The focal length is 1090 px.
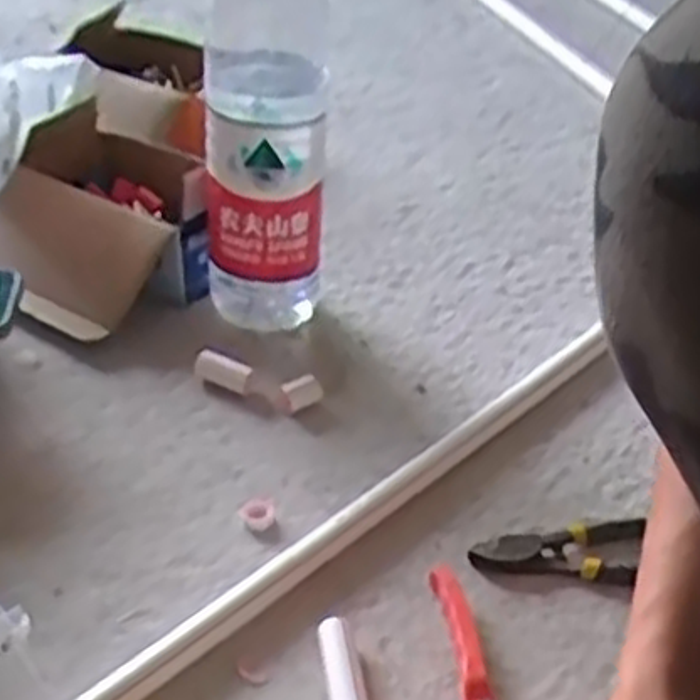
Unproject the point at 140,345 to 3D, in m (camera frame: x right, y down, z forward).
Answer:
(-0.160, -0.002, 0.848)

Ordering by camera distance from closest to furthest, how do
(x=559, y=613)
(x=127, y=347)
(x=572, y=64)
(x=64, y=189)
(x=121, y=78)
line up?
1. (x=559, y=613)
2. (x=127, y=347)
3. (x=64, y=189)
4. (x=121, y=78)
5. (x=572, y=64)

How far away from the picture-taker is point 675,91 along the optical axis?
227 mm

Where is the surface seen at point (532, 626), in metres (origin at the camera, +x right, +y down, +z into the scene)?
(0.110, 0.167, 0.643)

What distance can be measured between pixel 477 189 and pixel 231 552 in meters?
0.559

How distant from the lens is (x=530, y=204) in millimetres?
1090

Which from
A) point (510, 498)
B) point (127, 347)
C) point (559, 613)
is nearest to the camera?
point (559, 613)

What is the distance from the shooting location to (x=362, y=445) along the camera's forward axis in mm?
771

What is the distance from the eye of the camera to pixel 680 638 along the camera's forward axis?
0.421 metres

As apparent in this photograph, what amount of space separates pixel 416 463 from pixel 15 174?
47.2 cm

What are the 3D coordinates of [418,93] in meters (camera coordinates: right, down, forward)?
(0.082, -0.301, 1.325)

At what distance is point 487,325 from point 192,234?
0.816 feet

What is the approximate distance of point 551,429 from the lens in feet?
2.599

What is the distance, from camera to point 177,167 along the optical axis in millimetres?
1051

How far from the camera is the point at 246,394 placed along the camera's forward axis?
814 mm

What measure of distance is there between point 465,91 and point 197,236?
564 mm

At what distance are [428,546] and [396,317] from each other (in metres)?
0.278

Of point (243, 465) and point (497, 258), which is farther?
point (497, 258)

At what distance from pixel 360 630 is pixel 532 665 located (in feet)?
0.337

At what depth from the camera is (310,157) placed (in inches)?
32.19

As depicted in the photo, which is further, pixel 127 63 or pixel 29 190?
pixel 127 63

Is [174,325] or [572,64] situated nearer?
[174,325]

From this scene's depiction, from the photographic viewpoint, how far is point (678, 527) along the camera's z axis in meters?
0.447
